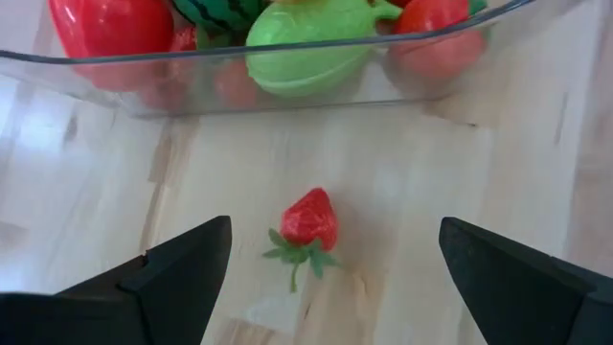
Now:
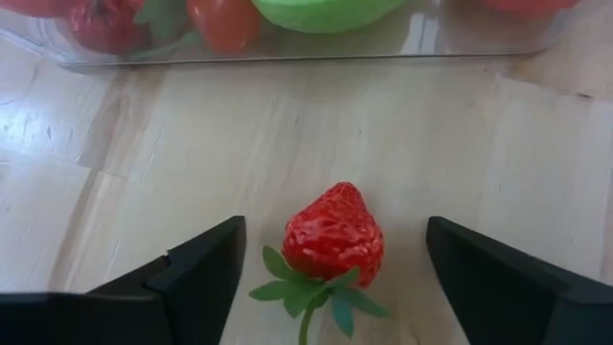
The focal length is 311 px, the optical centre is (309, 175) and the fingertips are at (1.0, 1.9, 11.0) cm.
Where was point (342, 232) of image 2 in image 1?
[312, 219]
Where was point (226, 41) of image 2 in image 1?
[238, 101]
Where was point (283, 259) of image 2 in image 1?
[281, 235]
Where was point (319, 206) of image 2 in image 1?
[300, 204]
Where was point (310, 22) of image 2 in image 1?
[292, 90]
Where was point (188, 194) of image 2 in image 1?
[219, 197]
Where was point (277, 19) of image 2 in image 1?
[270, 89]
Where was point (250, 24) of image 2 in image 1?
[254, 91]
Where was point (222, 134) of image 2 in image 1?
[240, 157]
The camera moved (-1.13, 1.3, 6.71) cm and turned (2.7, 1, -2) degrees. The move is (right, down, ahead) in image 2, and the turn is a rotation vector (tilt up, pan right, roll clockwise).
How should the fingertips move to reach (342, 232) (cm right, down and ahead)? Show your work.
Match in image 1: (312, 219)
Lens distortion: small
With the camera's turn undone = (312, 219) rotated by (-2.7, -1, 2) degrees = (305, 234)
Disparity in x = 305 - 342 = -37 px
Pixels from centre = 305 - 309 = -4 px
Depth = (focal length * move right - pixels from centre * move ahead) / disparity = (311 * (-1.13) - (-4) * 6.71) / (-37) = (-351.43 - (-26.84)) / (-37) = -324.59 / (-37) = 8.8 cm
Right of the camera = (x - centre x) * depth / focal length = (342 - 309) * 8.8 / 311 = 0.9 cm
Down from the camera = (y - centre y) * depth / focal length = (232 - 175) * 8.8 / 311 = 1.6 cm
Offset = (right, down, depth) - fingertips = (0.9, 1.6, 8.8) - (1.0, 1.9, 11.0) = (-0.1, -0.3, -2.2) cm
Between the fingers? maybe
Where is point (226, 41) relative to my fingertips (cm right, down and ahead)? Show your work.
Match in image 1: (238, 101)
Lens distortion: small
With the camera's turn undone = (238, 101) rotated by (-2.7, -1, 2) degrees = (235, 114)
Disparity in y = 114 - 41 = 73 px
Pixels from centre = 114 - 175 = -61 px
Depth = (focal length * move down - pixels from centre * move ahead) / disparity = (311 * 1.3 - (-61) * 6.71) / 73 = (404.3 - (-409.31)) / 73 = 813.61 / 73 = 11.1 cm
Right of the camera = (x - centre x) * depth / focal length = (226 - 309) * 11.1 / 311 = -3.0 cm
Down from the camera = (y - centre y) * depth / focal length = (41 - 175) * 11.1 / 311 = -4.8 cm
Offset = (right, down, depth) - fingertips = (-3.0, -4.8, 11.1) - (1.0, 1.9, 11.0) = (-4.0, -6.7, 0.1) cm
Between the fingers? no
